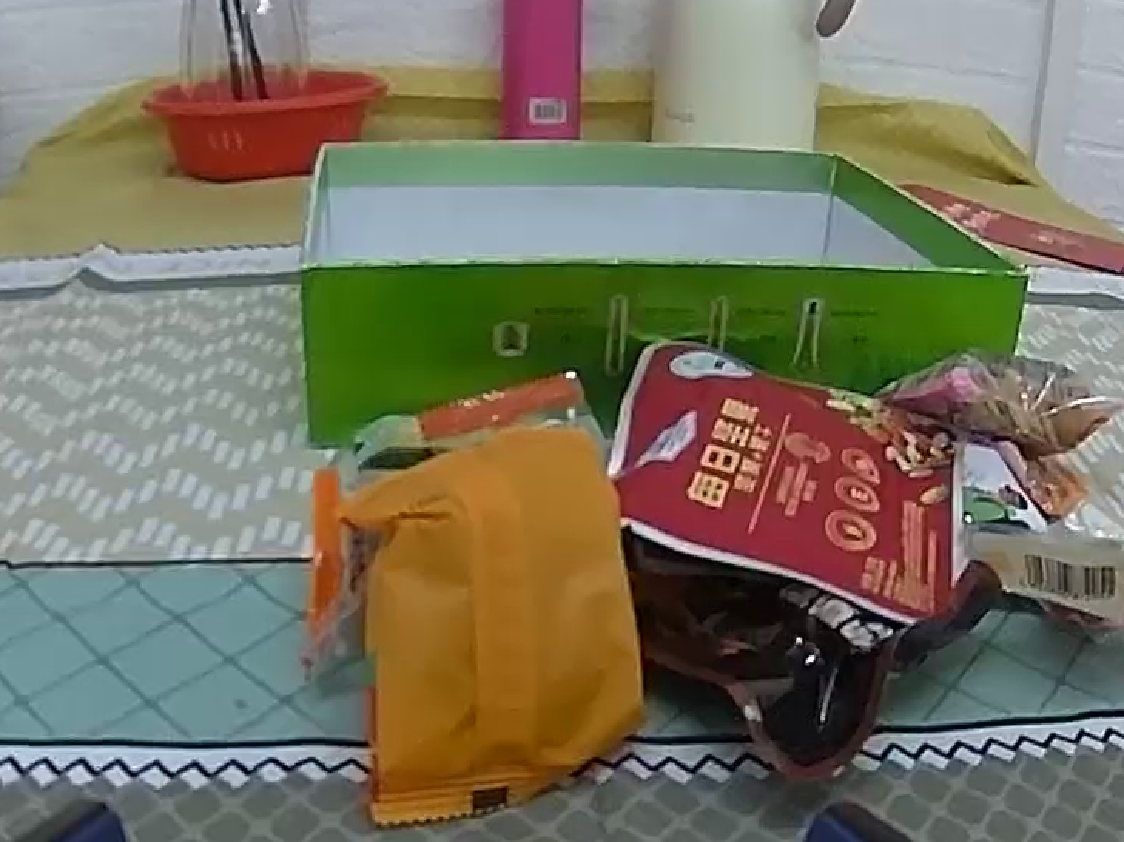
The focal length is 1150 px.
In the picture, would the dark snack bag at pixel column 774, row 654 be moved right or left to get to the orange packet at pixel column 503, row 629?
Options: left | right
Answer:
left
To get the red packet at pixel column 804, row 475 over to the orange packet at pixel column 503, row 629, would it have to go right or left in the image?
Options: right | left
Answer:
left
Suppose the fingers open to 8 cm. Is the orange packet at pixel column 503, row 629 narrow enough to slip between them?
Options: No | Yes
Answer:
Yes
Tell me whether the dark snack bag at pixel column 774, row 654 needs to go down or up in the image to reach the red packet at pixel column 804, row 475.
Options: down | up
Answer:
up
Where is the red packet at pixel column 804, row 475 vertically in the frame compared to the orange packet at pixel column 503, row 629, up or down?
Options: up | down
Answer:
up
